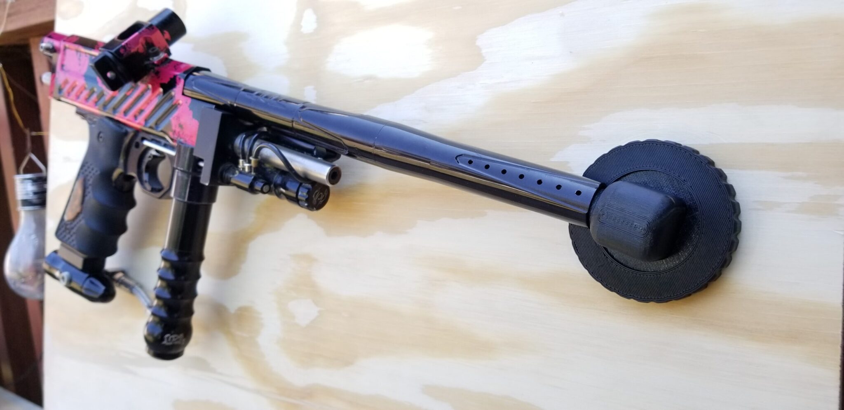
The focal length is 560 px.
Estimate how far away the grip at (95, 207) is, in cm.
49.5
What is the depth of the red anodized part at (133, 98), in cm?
46.7
